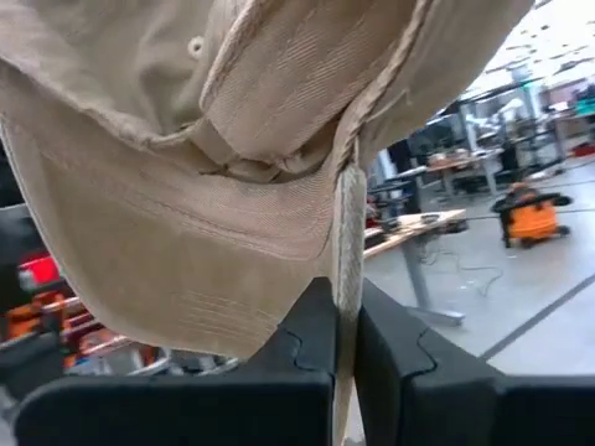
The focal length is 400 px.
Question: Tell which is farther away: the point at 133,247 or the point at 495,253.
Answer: point at 495,253

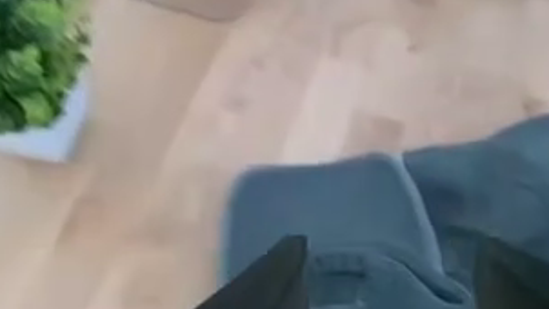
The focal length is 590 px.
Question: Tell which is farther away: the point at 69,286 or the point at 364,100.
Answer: point at 364,100

